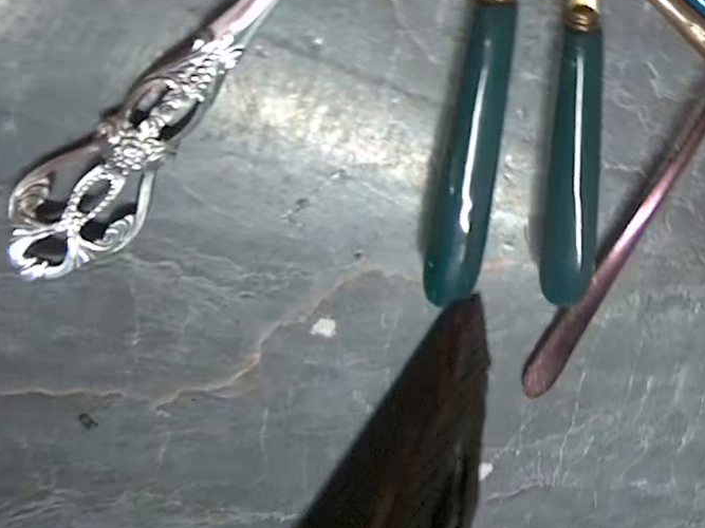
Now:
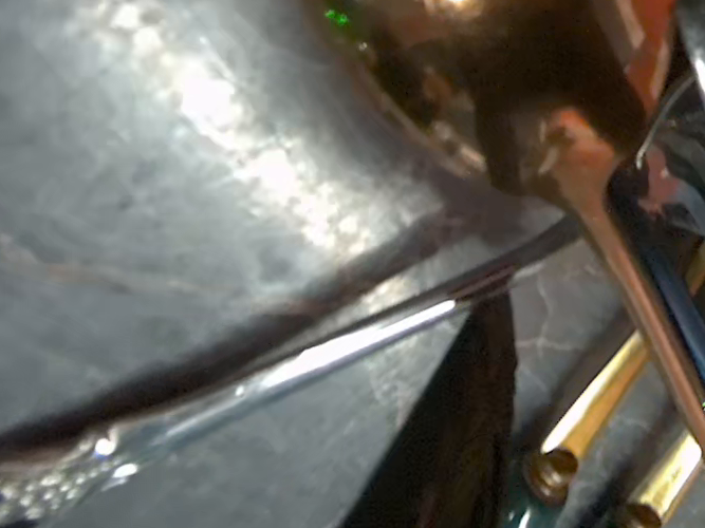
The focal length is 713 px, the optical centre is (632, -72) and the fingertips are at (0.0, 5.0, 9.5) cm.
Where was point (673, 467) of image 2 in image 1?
out of view
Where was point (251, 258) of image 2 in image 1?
out of view
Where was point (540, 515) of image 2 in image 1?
[500, 13]
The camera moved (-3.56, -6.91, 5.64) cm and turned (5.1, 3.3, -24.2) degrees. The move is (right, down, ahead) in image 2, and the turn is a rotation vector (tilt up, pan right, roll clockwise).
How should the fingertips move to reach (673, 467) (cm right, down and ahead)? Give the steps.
In image 1: out of view, so can't triangulate
Estimated depth ≈ 12.2 cm
Right of the camera ≈ 0.7 cm
Down from the camera ≈ 8.7 cm
Offset = (right, down, depth) - fingertips = (0.7, 8.7, 12.2) - (0.0, 5.0, 9.5) = (0.7, 3.7, 2.7) cm
Between the fingers? no
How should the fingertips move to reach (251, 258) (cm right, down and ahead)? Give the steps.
In image 1: out of view, so can't triangulate
Estimated depth ≈ 9.3 cm
Right of the camera ≈ -5.0 cm
Down from the camera ≈ 4.1 cm
Offset = (right, down, depth) - fingertips = (-5.0, 4.1, 9.3) - (0.0, 5.0, 9.5) = (-5.0, -0.9, -0.2) cm
Between the fingers? no
